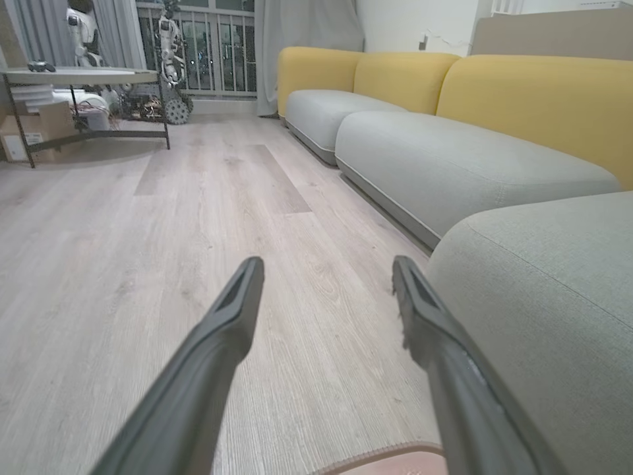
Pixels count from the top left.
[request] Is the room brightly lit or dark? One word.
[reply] Bright
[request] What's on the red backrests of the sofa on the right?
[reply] The sofa's backrests are yellow, not red, and nothing is clearly visible on them.
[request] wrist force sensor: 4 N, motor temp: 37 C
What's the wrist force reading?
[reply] The wrist force sensor reads 4 N.
[request] I want to know how far the point at (141,179) is from the seat at pixel (609,316). [m]
[reply] The seat at pixel (609,316) lies at a distance from the point at (141,179) of about 1.8 m.
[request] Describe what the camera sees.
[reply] Two dark gripper fingers reach over a light wood-look floor beside a grey and yellow sofa, with a low table, robotic equipment and curtains at the far end of the room.
[request] In terms of distance from the camera, does the point at (141,179) exceed the seat at pixel (609,316)?
[reply] Yes
